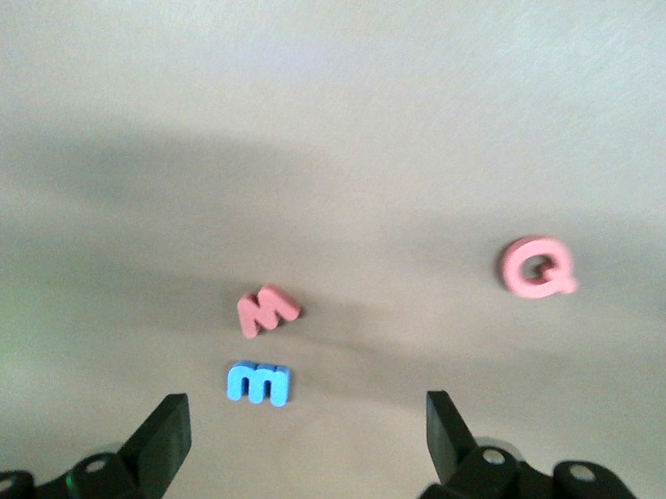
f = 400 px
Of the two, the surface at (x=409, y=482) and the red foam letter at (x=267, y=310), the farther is the surface at (x=409, y=482).
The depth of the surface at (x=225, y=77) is 198 millimeters.
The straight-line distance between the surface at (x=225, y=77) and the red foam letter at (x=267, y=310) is 125 millimeters.
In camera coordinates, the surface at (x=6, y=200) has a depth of 234 millimeters.
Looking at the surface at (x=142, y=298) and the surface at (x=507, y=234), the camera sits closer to the surface at (x=507, y=234).
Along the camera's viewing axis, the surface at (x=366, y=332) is 237 millimeters out.
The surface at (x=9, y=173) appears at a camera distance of 228 millimeters.
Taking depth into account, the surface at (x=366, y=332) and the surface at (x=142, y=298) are 139 millimeters apart.
